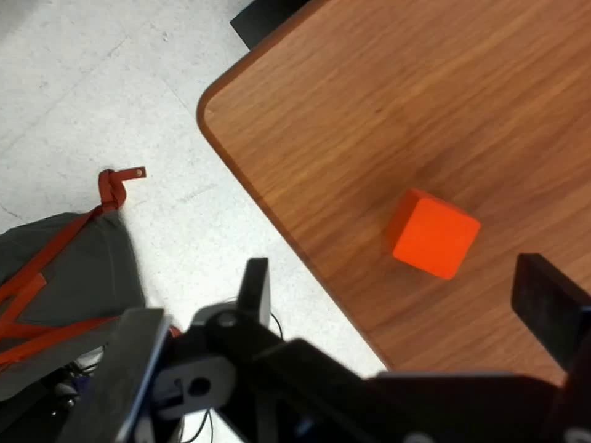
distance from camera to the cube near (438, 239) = 7.5 in
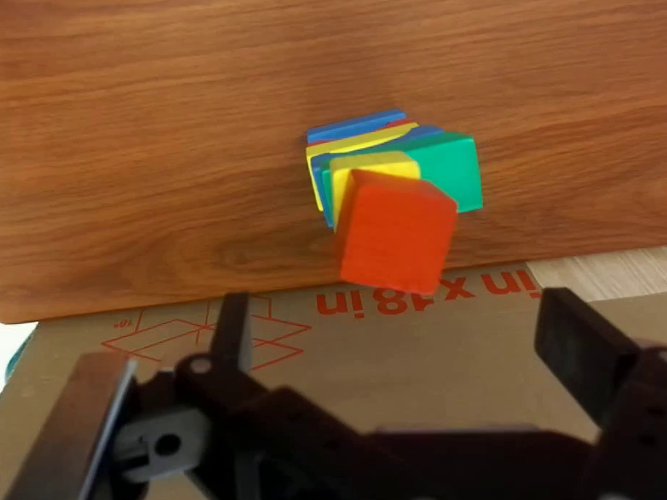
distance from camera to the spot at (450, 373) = 12.3 in
